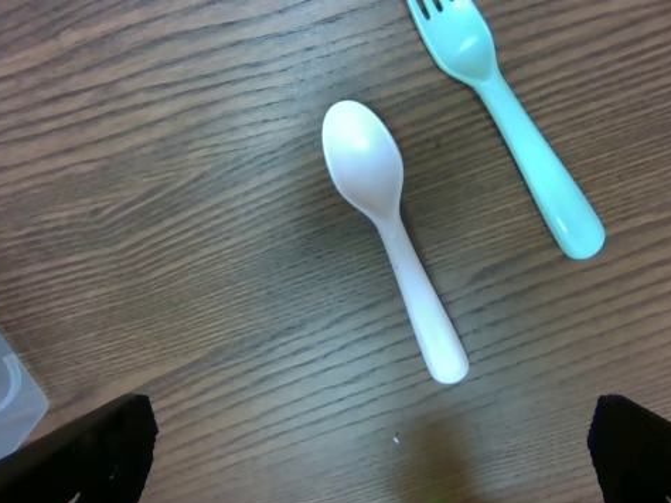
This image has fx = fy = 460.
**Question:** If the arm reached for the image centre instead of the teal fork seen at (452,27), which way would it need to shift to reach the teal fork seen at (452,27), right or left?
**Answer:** right

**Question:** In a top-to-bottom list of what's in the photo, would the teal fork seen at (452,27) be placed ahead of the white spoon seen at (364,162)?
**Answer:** yes

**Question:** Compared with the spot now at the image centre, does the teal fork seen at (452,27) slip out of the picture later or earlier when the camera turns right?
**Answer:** later

